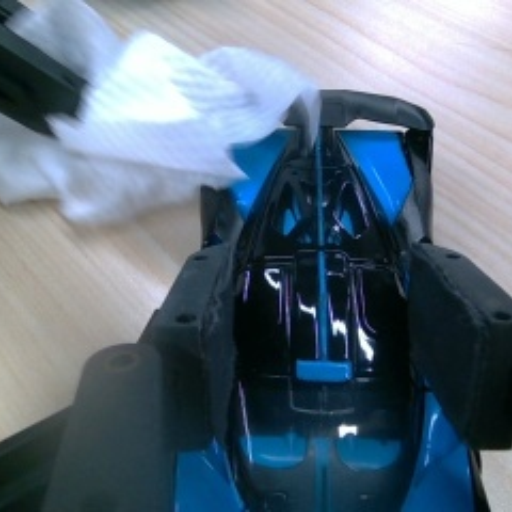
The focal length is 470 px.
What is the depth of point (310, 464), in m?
0.08
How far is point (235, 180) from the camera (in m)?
0.12
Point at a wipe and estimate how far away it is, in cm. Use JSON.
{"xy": [176, 105], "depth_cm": 12.9}
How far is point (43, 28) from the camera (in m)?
0.13
